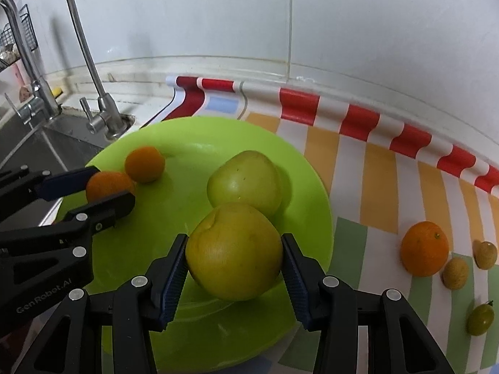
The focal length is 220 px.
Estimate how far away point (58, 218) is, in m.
0.14
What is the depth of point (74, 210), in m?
0.10
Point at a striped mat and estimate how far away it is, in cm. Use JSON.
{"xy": [377, 183], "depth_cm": 17.9}
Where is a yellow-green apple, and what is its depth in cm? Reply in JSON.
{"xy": [234, 252], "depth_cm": 8.8}
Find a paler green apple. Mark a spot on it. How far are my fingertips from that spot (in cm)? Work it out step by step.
Where the fingertips would meet: pixel (236, 240), depth: about 12.9 cm
Paler green apple: pixel (245, 183), depth: about 12.9 cm
Forward = object depth - fingertip depth = 12.9 - 12.9 = 0.0 cm
Right of the fingertips: about 0.5 cm
Down from the fingertips: about -3.4 cm
Total distance = sqrt(forward^2 + right^2 + down^2) = sqrt(0.0^2 + 0.5^2 + (-3.4)^2) = 3.4 cm
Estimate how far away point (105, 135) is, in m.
0.28
